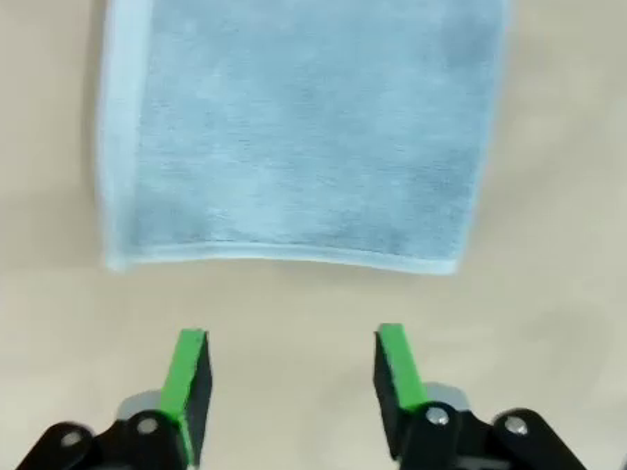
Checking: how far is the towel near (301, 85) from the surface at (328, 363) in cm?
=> About 15.0 cm
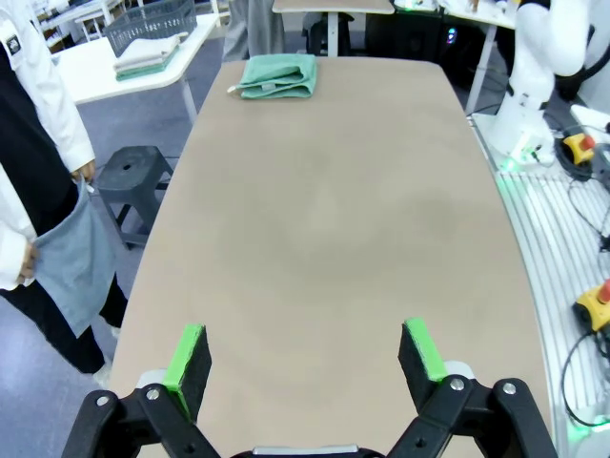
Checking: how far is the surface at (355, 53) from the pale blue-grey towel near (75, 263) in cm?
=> About 246.1 cm
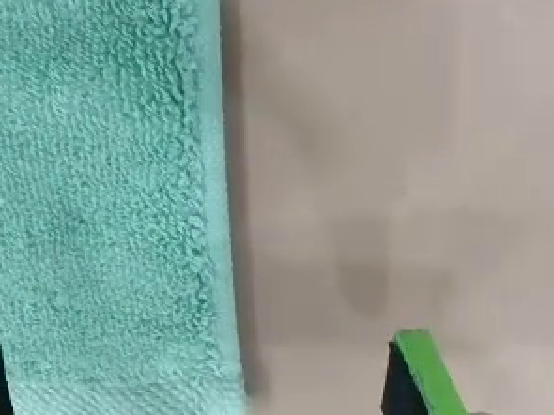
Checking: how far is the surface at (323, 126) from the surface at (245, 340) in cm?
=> About 5.7 cm
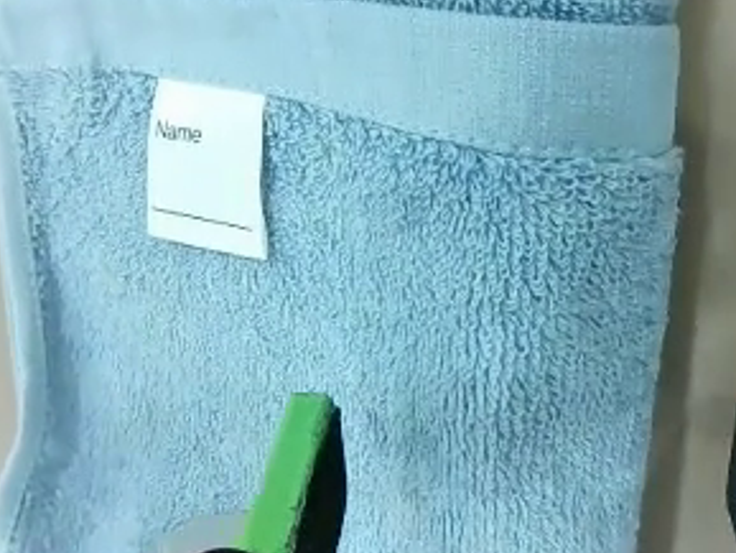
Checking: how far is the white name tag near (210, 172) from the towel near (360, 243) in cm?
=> About 3.6 cm
